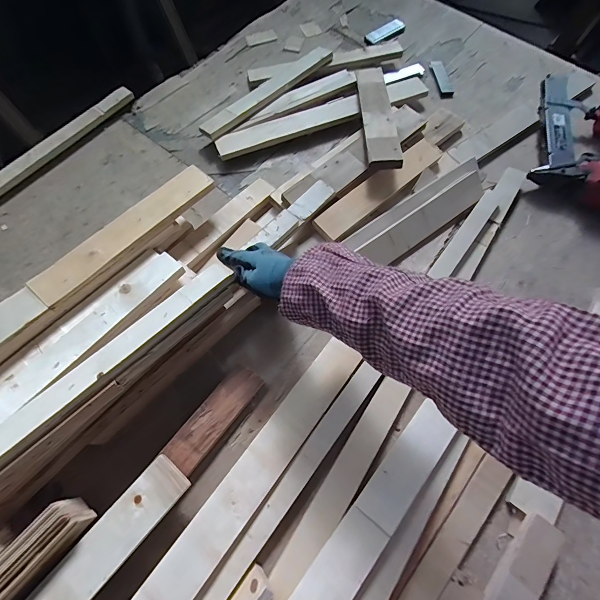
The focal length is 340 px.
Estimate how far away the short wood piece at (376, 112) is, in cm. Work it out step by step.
Edges: (371, 67), (387, 168)
Actual span ≈ 19.1 cm
Span in the image = sqrt((387 - 371)^2 + (168 - 67)^2) = 102 px
Depth = focal length * actual span / span in the image = 340 * 19.1 / 102 = 63.7 cm
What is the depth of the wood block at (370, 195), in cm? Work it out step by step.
Edges: (321, 234), (438, 147)
Actual span ≈ 25.0 cm
Span in the image = sqrt((438 - 321)^2 + (234 - 147)^2) = 146 px
Depth = focal length * actual span / span in the image = 340 * 25.0 / 146 = 58.2 cm
